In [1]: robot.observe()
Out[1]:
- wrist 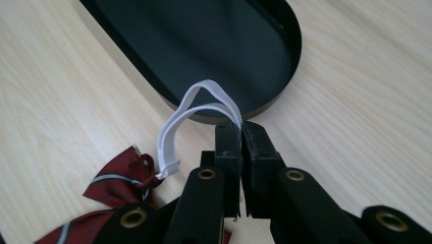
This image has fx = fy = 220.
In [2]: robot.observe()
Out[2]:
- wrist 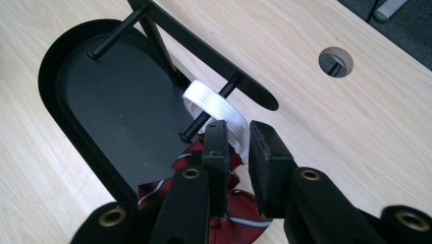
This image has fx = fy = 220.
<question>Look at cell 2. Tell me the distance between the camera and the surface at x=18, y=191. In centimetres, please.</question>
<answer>Around 27.6 cm.</answer>
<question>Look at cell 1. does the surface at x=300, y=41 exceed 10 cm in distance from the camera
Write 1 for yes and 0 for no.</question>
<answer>1</answer>
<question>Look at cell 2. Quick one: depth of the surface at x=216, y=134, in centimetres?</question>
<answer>Around 8.5 cm.</answer>
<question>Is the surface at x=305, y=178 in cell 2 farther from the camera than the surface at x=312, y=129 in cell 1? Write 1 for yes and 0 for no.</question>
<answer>0</answer>
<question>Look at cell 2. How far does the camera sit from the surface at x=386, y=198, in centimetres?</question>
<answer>Around 26.3 cm.</answer>
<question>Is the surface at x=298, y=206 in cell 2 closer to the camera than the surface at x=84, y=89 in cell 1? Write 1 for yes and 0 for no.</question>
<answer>1</answer>
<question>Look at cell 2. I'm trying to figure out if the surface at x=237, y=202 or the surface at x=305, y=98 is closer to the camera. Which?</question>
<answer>The surface at x=237, y=202.</answer>
